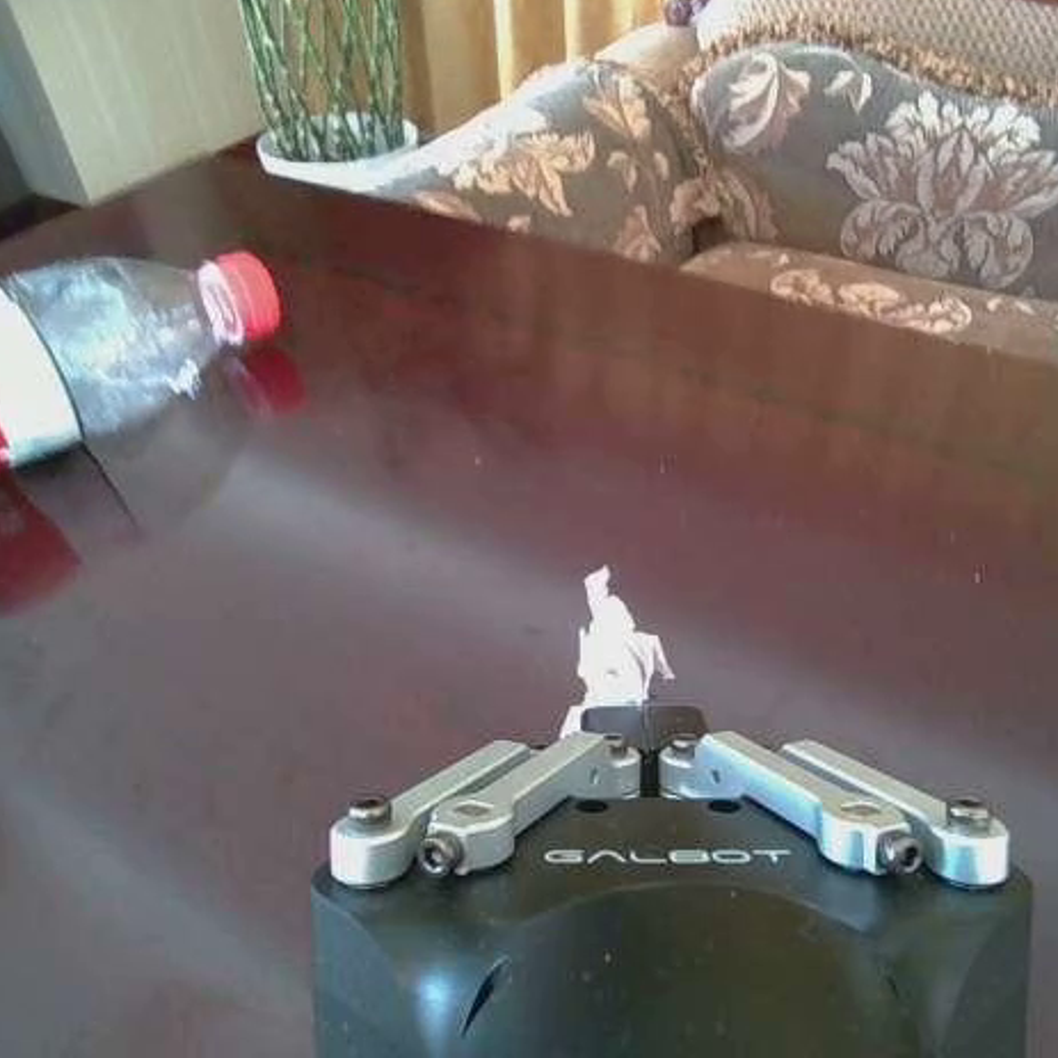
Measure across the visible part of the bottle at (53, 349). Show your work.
Actual size ~ 6.0 cm
Edge pixels: (25, 275), (87, 438)
Size in the image = sqrt((87 - 25)**2 + (438 - 275)**2) = 174 px
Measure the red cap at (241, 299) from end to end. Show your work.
Actual size ~ 3.6 cm
Edge pixels: (224, 255), (258, 342)
Size in the image = sqrt((258 - 224)**2 + (342 - 255)**2) = 93 px
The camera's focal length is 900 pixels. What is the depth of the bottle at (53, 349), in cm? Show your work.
Distance from the camera = focal length * actual size / size in the image = 900 * 6.0 / 174 = 31.0 cm
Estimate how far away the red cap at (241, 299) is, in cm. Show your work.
Distance from the camera = focal length * actual size / size in the image = 900 * 3.6 / 93 = 34.8 cm
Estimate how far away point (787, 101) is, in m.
1.186
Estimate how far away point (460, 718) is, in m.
0.244
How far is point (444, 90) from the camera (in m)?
2.409
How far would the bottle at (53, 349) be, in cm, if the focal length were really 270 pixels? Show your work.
Distance from the camera = focal length * actual size / size in the image = 270 * 6.0 / 174 = 9.3 cm
